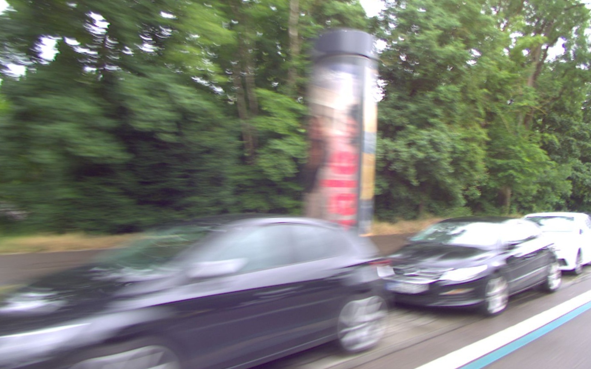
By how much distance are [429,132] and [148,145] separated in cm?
1100

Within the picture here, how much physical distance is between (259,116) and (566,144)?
31.1 meters

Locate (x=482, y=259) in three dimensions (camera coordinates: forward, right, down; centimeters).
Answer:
(611, 266, 103)

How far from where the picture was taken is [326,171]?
8.84 m

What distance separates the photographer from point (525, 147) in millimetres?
23525

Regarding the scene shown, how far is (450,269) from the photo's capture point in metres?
5.90

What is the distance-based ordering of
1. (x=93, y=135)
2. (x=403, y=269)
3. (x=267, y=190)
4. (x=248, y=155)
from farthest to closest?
(x=248, y=155), (x=267, y=190), (x=93, y=135), (x=403, y=269)

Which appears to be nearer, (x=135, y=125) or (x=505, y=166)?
(x=135, y=125)

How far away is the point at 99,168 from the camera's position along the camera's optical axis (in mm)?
11016

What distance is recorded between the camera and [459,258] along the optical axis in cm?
602

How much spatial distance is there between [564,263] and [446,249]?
5121mm

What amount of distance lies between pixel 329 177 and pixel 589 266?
7.83m

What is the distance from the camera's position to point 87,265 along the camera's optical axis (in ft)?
13.2

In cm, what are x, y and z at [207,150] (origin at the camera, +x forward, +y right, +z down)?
(1229, -258, -95)

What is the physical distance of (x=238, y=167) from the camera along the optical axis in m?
15.2

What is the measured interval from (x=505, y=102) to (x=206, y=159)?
23423 millimetres

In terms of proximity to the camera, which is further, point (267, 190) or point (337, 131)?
point (267, 190)

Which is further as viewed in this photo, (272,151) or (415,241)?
(272,151)

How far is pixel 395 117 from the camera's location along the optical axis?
19.4m

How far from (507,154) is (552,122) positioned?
1412cm

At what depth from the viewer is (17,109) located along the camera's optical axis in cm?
1054

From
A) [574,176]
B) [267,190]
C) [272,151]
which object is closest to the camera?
[272,151]

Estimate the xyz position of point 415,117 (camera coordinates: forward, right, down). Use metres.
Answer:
(17.74, 4.88, -2.64)
